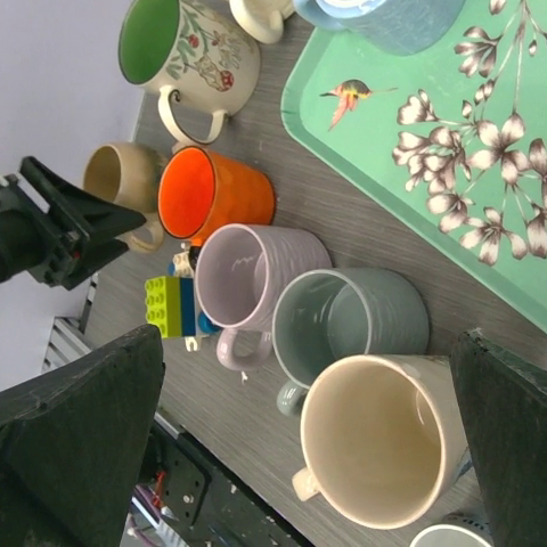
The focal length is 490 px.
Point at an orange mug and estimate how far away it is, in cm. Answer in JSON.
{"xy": [215, 193], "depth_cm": 43.8}
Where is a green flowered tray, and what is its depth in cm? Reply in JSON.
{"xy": [537, 137], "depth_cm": 35.3}
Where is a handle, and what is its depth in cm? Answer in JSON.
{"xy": [169, 91], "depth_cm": 47.9}
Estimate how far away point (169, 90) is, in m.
0.479
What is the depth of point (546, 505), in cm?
8.8
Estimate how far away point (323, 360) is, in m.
0.415
